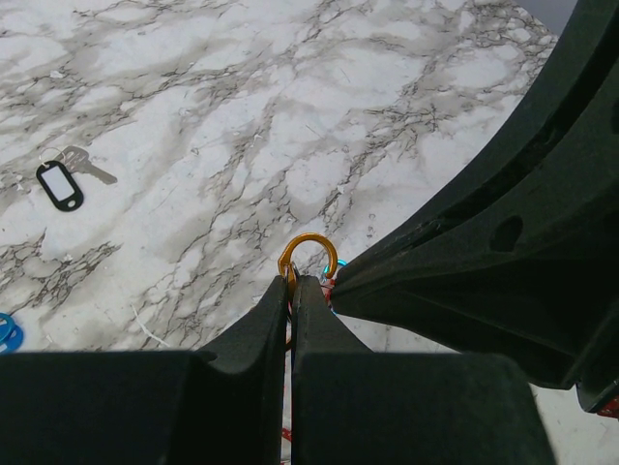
Q: please estimate depth for the spot at pixel x=223, y=266
Answer in a sentence.
A: It's 298 mm away.
Q: Which of the two, the spot at pixel x=267, y=357 or the spot at pixel x=161, y=367, is further from the camera? Tell me briefly.
A: The spot at pixel x=267, y=357.
Q: depth of the spot at pixel x=514, y=96
Answer in a sentence.
A: The camera is 418 mm from the spot at pixel x=514, y=96.
Q: Report the depth value at the spot at pixel x=345, y=320. Tell me briefly.
A: 294 mm or so.
Q: 150 mm: is the spot at pixel x=599, y=341 farther than that from the camera? Answer yes or no.
A: no
Q: please estimate depth for the spot at pixel x=64, y=332
Tell me briefly.
A: Close to 263 mm.
